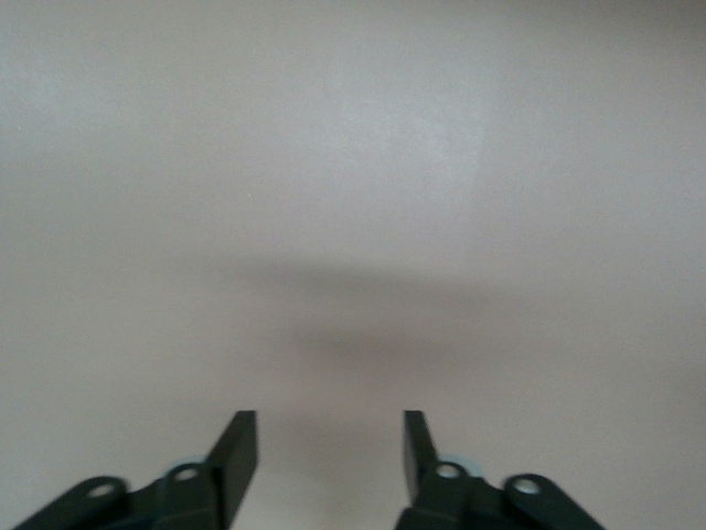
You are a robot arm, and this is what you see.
Operator: how far is pixel column 309, row 163 from pixel column 103, row 367 in real life
Robot: approx. 401 millimeters
Operator: Which of pixel column 103, row 367 or pixel column 244, row 472 is the shorter distance from the camera?
Robot: pixel column 244, row 472
Operator: What's the range from the camera to pixel column 370, row 456?
Robot: approx. 585 millimeters
Operator: Q: distance between pixel column 385, row 414 and pixel column 245, row 469?
Robot: approx. 450 millimeters
Operator: what depth is pixel column 309, row 163 at
Robot: approx. 522 millimeters
Operator: Compute the norm of the vector from pixel column 244, row 472 to pixel column 412, row 103.
Robot: approx. 455 millimeters
